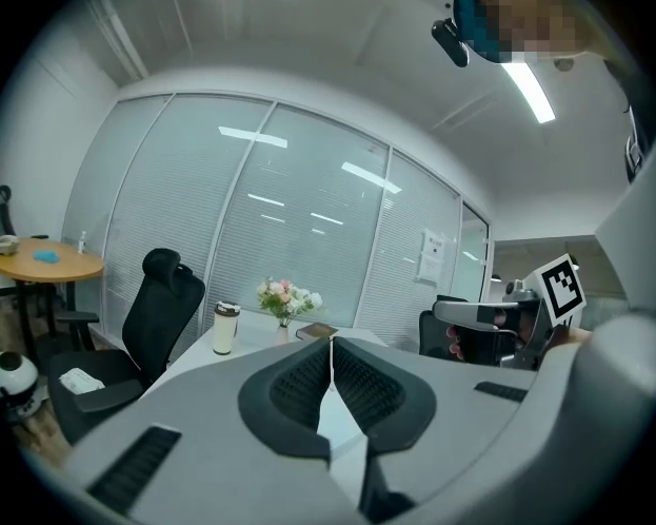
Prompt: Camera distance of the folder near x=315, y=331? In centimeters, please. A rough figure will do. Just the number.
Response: 86

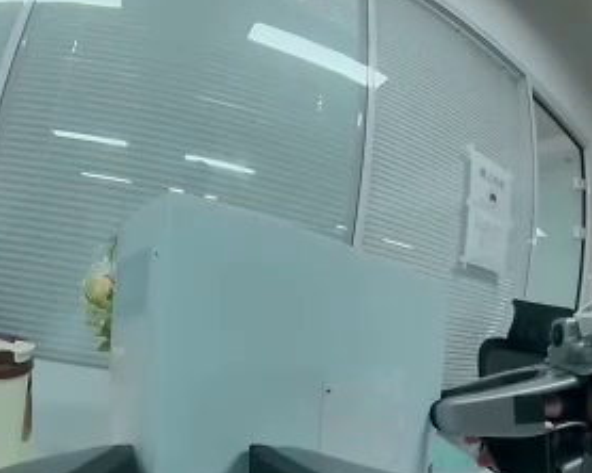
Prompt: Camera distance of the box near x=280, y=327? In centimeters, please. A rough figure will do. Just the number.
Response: 12

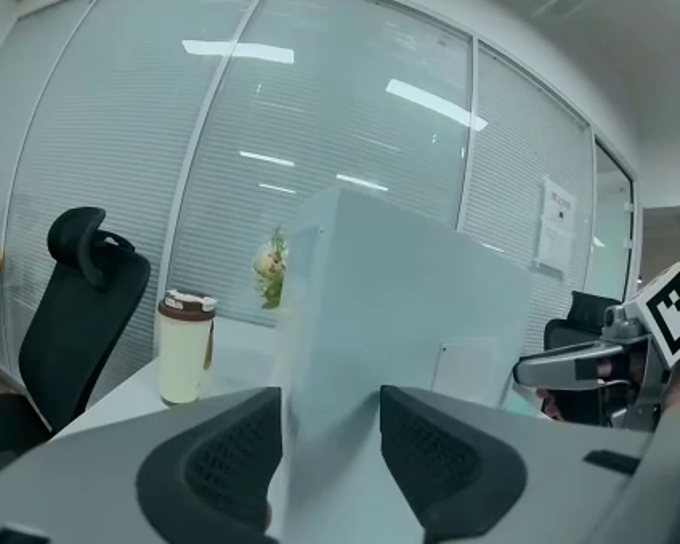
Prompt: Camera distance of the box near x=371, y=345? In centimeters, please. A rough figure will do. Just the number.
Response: 11

